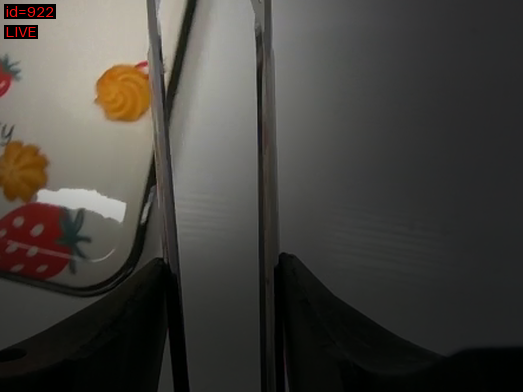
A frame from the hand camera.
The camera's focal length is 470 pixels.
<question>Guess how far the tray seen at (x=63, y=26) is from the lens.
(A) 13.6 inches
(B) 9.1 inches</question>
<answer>A</answer>
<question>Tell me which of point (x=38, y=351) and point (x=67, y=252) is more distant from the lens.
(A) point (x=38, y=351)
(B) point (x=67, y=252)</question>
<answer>B</answer>
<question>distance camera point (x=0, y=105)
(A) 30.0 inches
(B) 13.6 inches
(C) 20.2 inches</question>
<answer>B</answer>
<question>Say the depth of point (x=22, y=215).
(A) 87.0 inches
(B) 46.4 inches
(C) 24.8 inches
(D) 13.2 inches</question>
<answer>D</answer>
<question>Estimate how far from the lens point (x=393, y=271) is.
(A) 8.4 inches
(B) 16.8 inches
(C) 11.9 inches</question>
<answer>C</answer>
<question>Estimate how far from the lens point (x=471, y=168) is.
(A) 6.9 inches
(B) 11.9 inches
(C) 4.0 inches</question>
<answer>B</answer>
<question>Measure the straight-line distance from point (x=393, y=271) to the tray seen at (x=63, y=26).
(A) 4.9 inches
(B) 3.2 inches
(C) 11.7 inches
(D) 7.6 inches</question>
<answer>C</answer>
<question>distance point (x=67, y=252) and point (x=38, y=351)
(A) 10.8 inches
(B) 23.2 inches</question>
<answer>A</answer>
